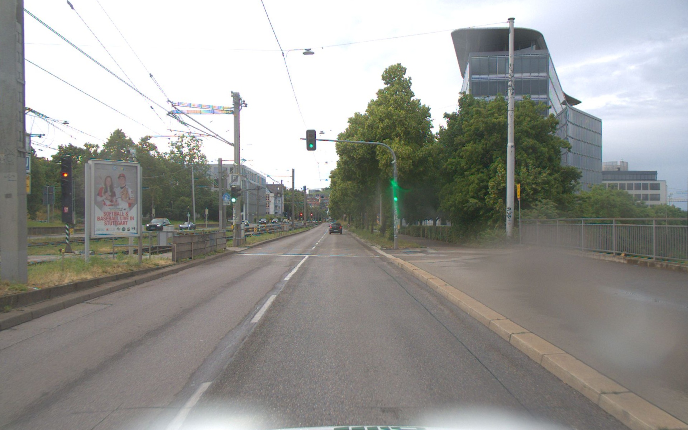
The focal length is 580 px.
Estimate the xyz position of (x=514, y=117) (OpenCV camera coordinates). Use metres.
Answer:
(10.02, -5.46, 35.22)

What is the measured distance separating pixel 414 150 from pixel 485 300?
28.1m

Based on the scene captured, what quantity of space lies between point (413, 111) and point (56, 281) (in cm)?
3140

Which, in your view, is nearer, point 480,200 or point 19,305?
point 19,305

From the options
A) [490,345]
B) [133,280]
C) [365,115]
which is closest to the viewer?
[490,345]

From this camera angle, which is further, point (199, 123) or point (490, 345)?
point (199, 123)

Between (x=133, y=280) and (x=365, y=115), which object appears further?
(x=365, y=115)

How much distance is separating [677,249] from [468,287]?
7.63 metres

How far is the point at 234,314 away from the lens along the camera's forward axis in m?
9.02

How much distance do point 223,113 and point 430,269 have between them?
19.8 metres

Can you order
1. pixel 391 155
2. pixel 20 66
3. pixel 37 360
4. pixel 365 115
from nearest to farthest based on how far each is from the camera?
pixel 37 360 → pixel 20 66 → pixel 391 155 → pixel 365 115

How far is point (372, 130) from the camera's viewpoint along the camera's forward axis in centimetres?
3819

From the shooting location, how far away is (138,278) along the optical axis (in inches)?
531

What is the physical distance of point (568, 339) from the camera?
6.69 meters

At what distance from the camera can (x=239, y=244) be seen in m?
31.7

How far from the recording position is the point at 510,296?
10464mm

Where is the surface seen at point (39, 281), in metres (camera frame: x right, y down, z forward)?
(-5.50, 1.18, 10.27)

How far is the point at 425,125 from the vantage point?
38425 mm

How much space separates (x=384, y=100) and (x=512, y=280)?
86.3 feet

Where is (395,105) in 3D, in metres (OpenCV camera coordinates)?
(2.98, -6.49, 37.37)

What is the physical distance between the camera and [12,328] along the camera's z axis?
7900 millimetres

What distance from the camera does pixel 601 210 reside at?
178ft

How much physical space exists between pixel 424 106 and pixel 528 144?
10.8 metres
